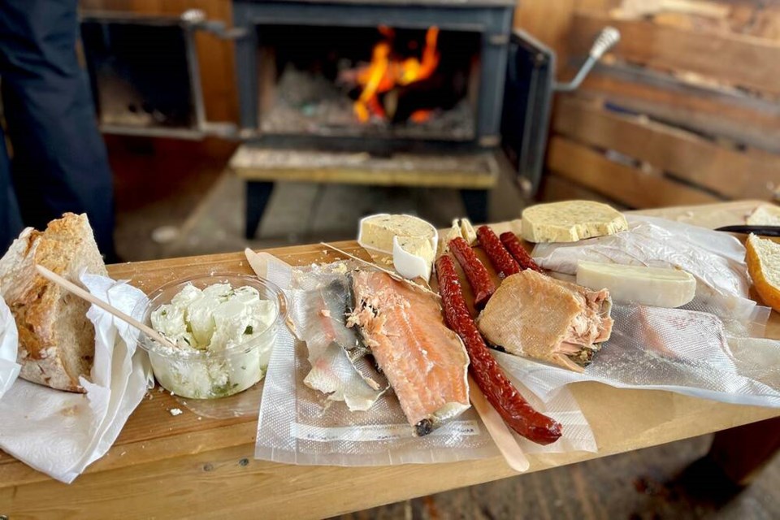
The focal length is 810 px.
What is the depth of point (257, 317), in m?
0.632
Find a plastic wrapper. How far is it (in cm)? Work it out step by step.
Location: (377, 426)
Edges: (267, 379), (594, 450)
Size in pixels = sqrt((594 - 267)^2 + (450 - 379)^2) = 335 px
Physical size: about 24.7 cm
Depth = focal length * physical size / size in pixels = 810 * 24.7 / 335 = 59.7 cm
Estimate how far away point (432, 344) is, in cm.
64.3
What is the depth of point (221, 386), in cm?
61.1
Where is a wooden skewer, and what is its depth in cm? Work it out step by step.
Location: (103, 305)
Edges: (35, 267), (178, 347)
Size in pixels = sqrt((178 - 35)^2 + (347 - 267)^2) = 164 px
Physical size: about 11.9 cm
Depth = focal length * physical size / size in pixels = 810 * 11.9 / 164 = 58.8 cm
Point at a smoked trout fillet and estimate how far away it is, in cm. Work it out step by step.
Location: (413, 348)
Edges: (366, 270), (452, 417)
Size in pixels = sqrt((452 - 366)^2 + (417 - 270)^2) = 170 px
Physical size: about 13.4 cm
Depth = focal length * physical size / size in pixels = 810 * 13.4 / 170 = 63.8 cm
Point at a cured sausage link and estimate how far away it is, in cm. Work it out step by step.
Location: (490, 366)
Edges: (436, 262), (540, 444)
Size in pixels = sqrt((540 - 436)^2 + (444 - 262)^2) = 210 px
Physical size: about 15.9 cm
Depth = focal length * physical size / size in pixels = 810 * 15.9 / 210 = 61.3 cm
